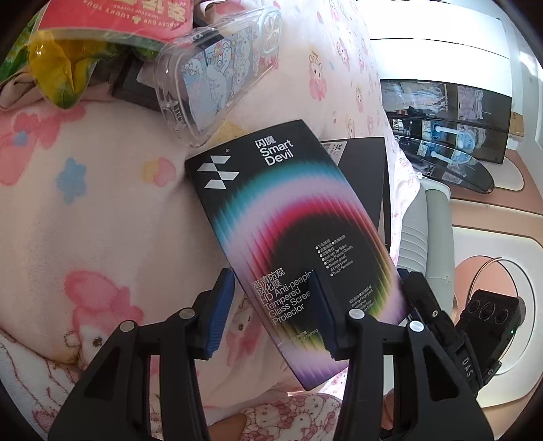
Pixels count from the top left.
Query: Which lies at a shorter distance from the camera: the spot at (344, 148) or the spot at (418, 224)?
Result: spot at (344, 148)
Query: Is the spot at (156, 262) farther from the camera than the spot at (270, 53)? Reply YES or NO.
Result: NO
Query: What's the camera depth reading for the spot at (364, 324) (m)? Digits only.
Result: 0.068
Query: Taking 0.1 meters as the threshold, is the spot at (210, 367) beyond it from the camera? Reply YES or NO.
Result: YES
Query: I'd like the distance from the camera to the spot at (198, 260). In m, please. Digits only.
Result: 0.141
